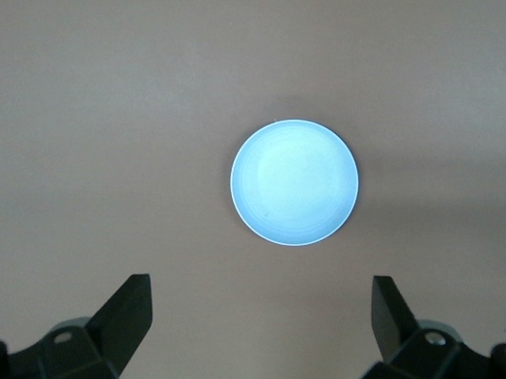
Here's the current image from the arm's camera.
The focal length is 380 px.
The blue plate at pixel [294, 175] is roughly 8 inches across.
